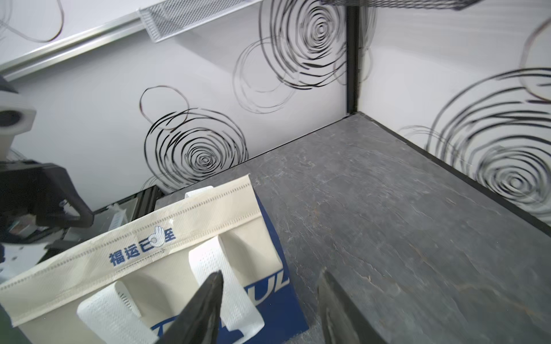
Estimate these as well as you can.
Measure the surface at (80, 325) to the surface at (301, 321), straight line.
Approximately 9.3 in.

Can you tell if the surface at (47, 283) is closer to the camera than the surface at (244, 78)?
yes

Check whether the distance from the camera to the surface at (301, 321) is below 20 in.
yes

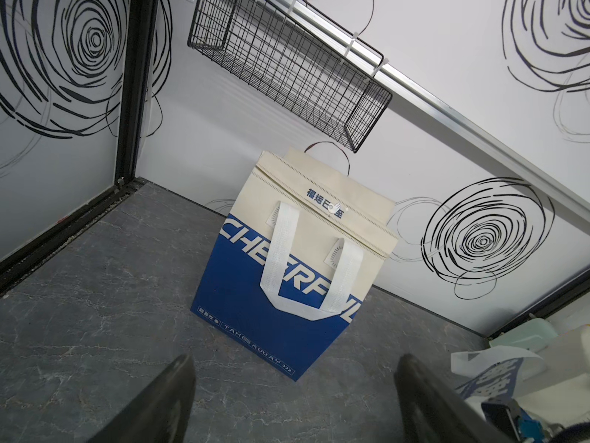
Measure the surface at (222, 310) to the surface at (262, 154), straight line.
Approximately 8.6 in.

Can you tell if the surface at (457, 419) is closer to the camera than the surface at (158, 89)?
yes

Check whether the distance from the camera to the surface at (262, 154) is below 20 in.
yes

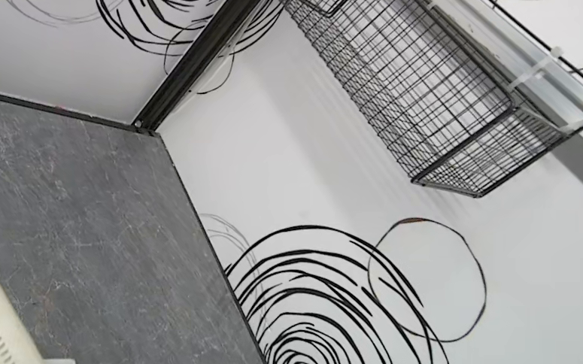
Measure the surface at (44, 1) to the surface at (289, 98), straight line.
Approximately 14.2 in.

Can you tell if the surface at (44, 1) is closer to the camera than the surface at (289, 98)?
yes

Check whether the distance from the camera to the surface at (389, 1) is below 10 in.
no

